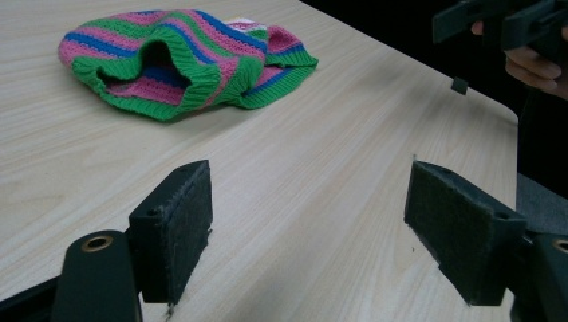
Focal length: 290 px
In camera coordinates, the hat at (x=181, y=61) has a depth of 20 centimeters.
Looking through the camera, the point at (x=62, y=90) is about 21 centimeters away.
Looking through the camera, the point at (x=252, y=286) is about 15 centimeters away.
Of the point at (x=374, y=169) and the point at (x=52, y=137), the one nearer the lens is the point at (x=52, y=137).
